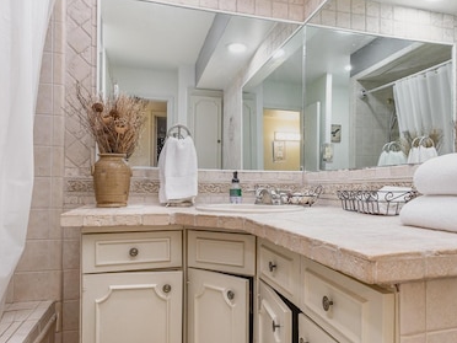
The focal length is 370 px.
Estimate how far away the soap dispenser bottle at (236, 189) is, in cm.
192.4
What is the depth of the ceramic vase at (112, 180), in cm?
163.1
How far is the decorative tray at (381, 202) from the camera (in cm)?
122.7
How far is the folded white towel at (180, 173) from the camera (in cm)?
179.2
